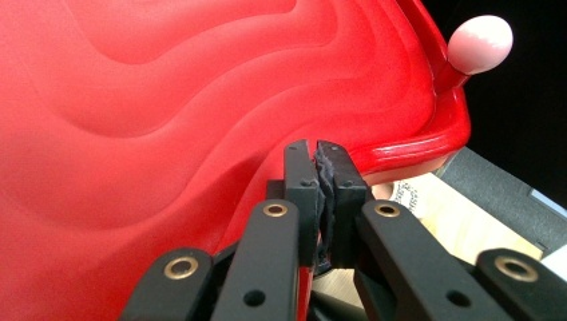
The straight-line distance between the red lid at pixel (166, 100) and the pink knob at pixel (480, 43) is seventeen centimetres.
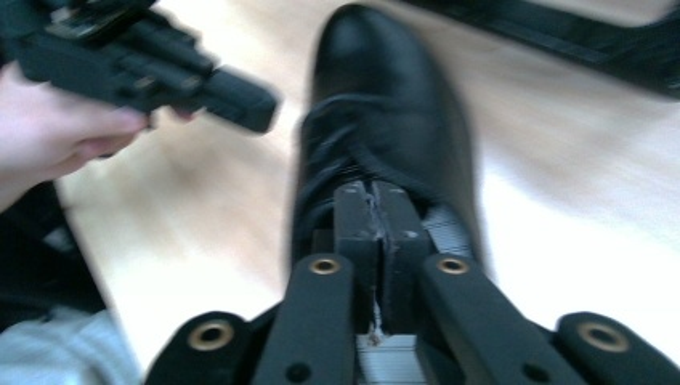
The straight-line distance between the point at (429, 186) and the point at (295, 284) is seven centimetres.
